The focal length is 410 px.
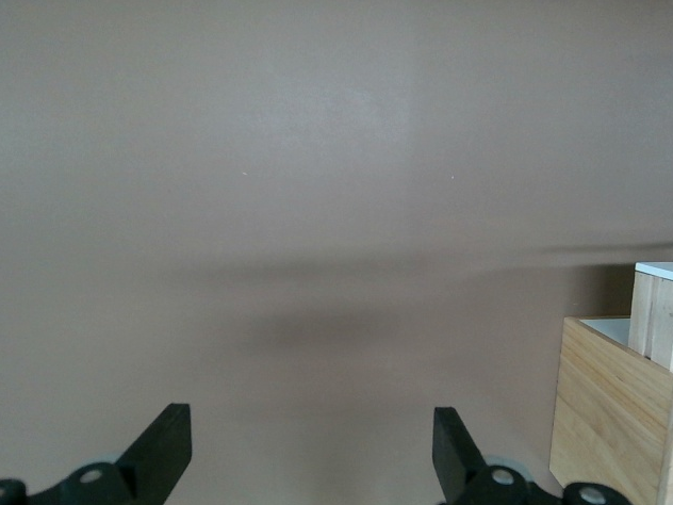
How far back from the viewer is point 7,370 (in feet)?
1.924

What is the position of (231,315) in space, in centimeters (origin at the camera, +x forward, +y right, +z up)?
(58.1, -14.7, -8.9)

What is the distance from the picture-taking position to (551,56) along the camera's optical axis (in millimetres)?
527

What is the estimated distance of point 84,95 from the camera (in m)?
0.519

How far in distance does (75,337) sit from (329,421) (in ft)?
1.265

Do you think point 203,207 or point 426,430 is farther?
point 426,430

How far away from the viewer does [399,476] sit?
0.641 m

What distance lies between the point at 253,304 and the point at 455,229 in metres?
0.298

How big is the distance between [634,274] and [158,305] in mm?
684

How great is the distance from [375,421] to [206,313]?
29.8cm

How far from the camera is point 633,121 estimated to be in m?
0.547

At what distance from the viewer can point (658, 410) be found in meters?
0.437

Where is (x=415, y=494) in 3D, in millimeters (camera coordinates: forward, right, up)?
(650, 127, -388)

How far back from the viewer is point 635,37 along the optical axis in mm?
526

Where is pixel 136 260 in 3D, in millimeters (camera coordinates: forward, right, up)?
(562, -272, -11)

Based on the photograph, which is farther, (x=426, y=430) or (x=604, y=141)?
(x=426, y=430)

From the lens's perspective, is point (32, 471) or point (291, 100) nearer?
point (291, 100)

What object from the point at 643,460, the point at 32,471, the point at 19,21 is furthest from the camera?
the point at 32,471

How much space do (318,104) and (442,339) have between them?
36.7 centimetres

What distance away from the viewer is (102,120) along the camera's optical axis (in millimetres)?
525

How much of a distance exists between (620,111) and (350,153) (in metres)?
0.364

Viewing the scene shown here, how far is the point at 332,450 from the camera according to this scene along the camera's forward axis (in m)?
0.628

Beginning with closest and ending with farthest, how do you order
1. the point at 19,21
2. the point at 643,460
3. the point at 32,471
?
the point at 643,460 → the point at 19,21 → the point at 32,471
